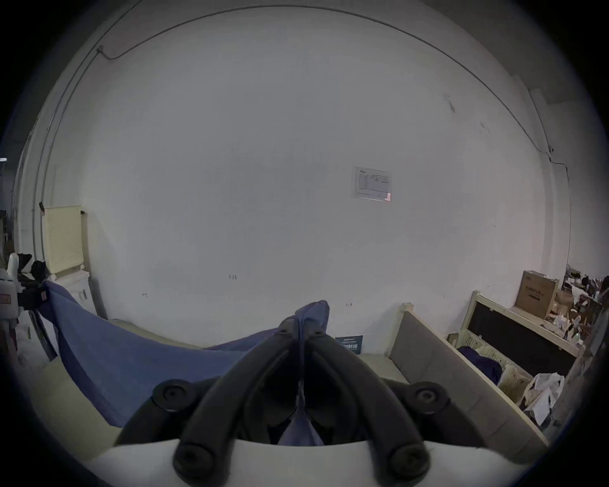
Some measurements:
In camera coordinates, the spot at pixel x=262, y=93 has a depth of 70.8 centimetres.
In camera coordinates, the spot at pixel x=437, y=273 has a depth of 94.6 centimetres.
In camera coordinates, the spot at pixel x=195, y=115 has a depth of 69.1 centimetres.
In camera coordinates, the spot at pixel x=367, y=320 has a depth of 94.2 centimetres.
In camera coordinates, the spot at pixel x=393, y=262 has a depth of 90.5 centimetres.
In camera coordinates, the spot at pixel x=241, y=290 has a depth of 85.5 centimetres.
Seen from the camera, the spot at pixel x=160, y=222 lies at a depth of 76.6 centimetres.
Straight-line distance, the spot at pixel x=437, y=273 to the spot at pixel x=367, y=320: 55.1 centimetres.
